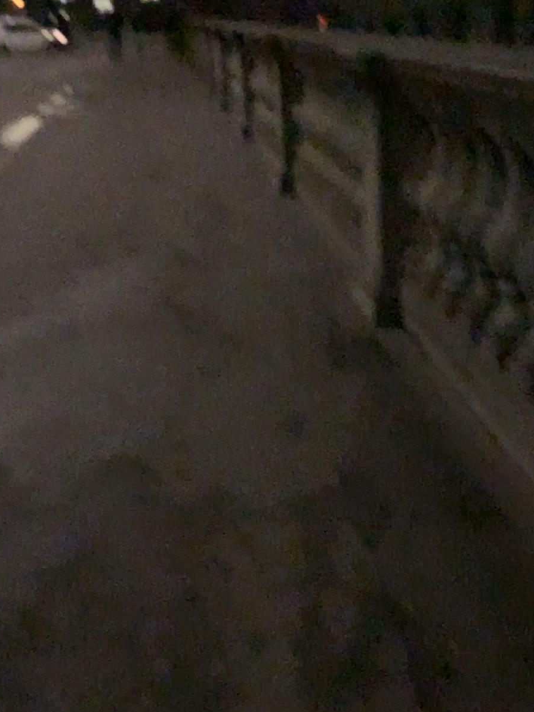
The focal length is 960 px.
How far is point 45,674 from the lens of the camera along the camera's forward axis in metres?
1.95

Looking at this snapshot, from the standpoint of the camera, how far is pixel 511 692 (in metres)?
1.80

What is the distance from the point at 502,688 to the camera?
181 centimetres

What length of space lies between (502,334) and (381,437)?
1.55 ft

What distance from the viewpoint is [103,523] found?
2.54 metres

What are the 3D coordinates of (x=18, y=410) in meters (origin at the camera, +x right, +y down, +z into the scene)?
(-0.87, 0.19, 3.33)

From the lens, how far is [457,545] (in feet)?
7.54

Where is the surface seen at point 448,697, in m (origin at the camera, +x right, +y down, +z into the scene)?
(0.35, 0.65, 1.81)

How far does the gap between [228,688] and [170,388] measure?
1.66 metres

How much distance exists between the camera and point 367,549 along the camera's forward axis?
7.59 feet

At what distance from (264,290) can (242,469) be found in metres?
1.83

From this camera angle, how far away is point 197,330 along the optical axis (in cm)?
402

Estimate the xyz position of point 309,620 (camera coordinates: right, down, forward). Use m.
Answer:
(0.09, 0.58, 2.06)

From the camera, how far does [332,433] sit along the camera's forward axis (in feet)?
9.68

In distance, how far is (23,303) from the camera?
15.1 feet
